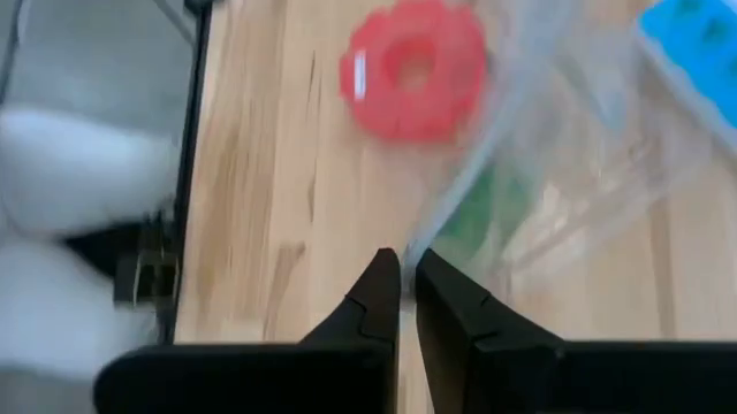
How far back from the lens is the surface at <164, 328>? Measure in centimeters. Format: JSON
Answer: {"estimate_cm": 37.1}
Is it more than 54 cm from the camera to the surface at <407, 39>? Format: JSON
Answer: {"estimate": false}
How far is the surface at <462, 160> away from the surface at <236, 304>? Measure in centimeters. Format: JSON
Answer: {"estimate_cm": 24.4}
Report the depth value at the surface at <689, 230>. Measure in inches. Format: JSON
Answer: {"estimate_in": 10.2}
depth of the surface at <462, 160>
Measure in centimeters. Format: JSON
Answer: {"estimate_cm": 31.4}
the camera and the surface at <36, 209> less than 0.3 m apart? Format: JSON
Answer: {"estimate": false}
